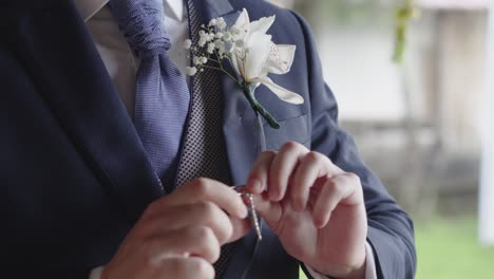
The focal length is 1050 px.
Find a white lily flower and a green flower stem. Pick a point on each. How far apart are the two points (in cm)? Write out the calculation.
White lily flower: at (261, 55), depth ~ 118.1 cm
Green flower stem: at (258, 106), depth ~ 119.7 cm
Gap across the image ~ 5.7 cm
Depth gap = 119.7 - 118.1 = 1.6 cm
Total distance = sqrt(gap across the image**2 + depth gap**2) = sqrt(5.7**2 + 1.6**2) = 5.9 cm
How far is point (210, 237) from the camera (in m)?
1.00
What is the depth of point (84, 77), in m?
1.13
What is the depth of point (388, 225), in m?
1.28
